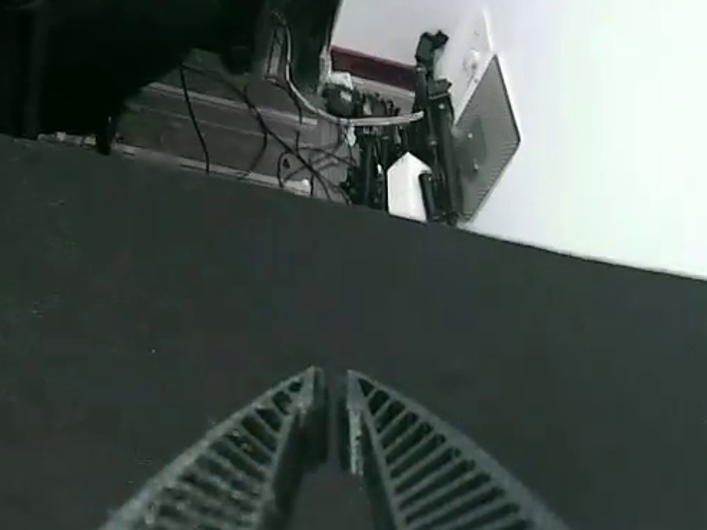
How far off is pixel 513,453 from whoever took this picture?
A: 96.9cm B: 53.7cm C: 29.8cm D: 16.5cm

C

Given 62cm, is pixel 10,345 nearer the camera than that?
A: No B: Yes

B

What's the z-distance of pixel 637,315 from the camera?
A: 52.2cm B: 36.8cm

B

